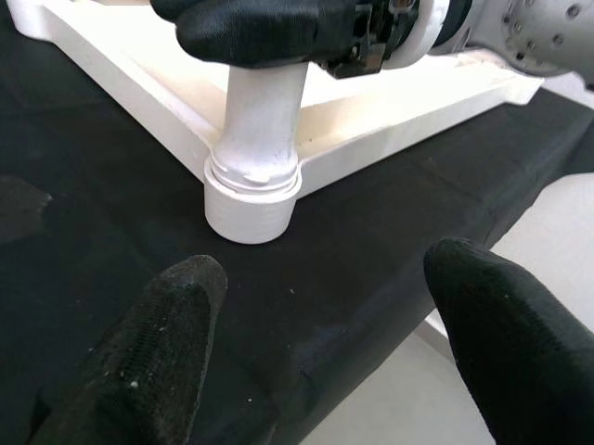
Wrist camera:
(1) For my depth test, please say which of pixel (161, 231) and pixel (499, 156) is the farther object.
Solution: pixel (499, 156)
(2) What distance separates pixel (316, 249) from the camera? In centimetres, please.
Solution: 24.4
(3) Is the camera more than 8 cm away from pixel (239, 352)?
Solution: Yes
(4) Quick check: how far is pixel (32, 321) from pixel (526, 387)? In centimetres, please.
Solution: 19.4
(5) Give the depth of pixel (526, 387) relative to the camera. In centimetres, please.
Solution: 6.2
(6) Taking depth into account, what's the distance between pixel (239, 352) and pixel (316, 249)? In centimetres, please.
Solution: 8.4
